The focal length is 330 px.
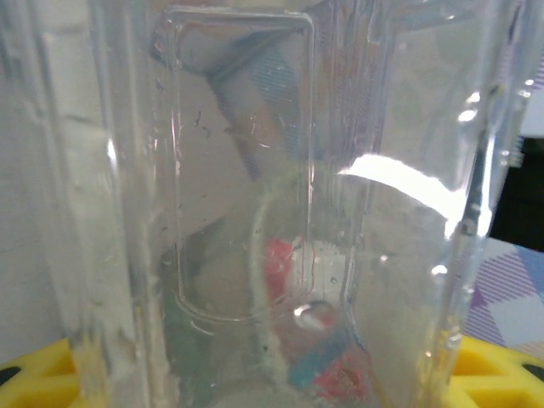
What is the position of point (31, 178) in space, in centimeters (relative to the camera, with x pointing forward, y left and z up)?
(38.8, 27.7, 3.2)

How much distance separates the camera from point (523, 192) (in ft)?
0.614

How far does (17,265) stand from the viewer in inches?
13.46

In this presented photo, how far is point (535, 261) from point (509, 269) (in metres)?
0.043

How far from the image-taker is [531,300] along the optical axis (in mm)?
622

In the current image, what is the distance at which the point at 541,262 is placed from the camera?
60.2 cm

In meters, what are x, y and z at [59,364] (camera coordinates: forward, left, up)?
(0.063, 0.040, -0.030)

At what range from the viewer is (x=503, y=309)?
65.1cm

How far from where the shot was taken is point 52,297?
0.356 meters

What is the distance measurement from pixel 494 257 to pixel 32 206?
0.764 metres

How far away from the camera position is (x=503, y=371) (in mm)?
62

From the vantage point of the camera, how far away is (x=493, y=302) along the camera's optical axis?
2.159 ft

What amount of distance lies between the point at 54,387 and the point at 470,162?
0.764ft

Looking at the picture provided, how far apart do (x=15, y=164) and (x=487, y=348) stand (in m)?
0.463

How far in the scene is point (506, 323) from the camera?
0.652 m

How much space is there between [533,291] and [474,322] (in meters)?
0.126

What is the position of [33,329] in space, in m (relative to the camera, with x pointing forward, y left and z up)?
(0.331, 0.234, -0.125)

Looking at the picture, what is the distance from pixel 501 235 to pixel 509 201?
21 mm
